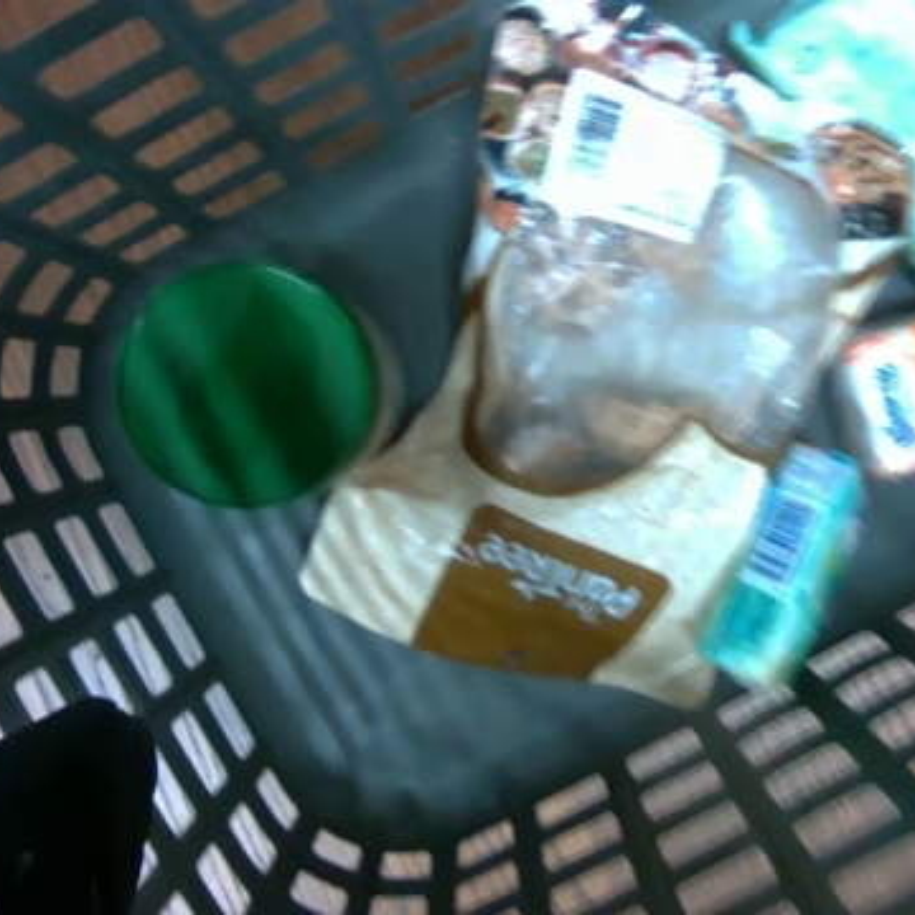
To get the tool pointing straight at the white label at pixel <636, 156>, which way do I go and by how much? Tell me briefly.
Correction is 1.2 in to the right and 1.8 in up.
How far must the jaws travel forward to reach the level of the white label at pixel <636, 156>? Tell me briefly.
It's 7.7 in.
